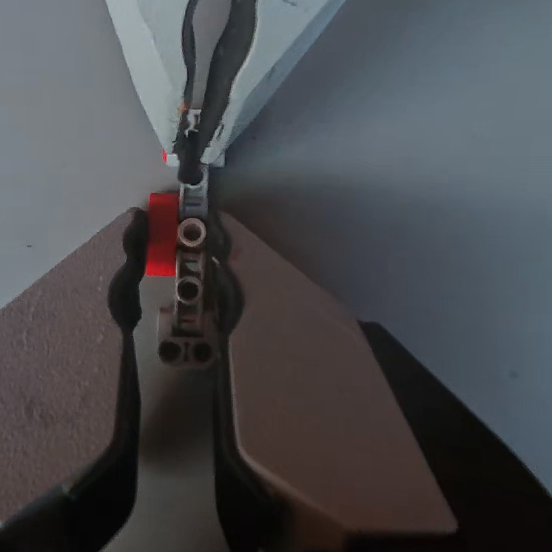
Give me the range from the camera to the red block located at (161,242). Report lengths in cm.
Somewhere near 14.4 centimetres.
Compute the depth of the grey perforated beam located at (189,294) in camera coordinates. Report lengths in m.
Somewhere near 0.144 metres.
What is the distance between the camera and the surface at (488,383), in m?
About 0.157 metres.
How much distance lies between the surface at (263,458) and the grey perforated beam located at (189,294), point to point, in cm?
The distance is about 7.7 centimetres.
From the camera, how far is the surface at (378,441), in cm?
Maybe 7.8 centimetres.
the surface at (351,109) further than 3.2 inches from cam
Yes
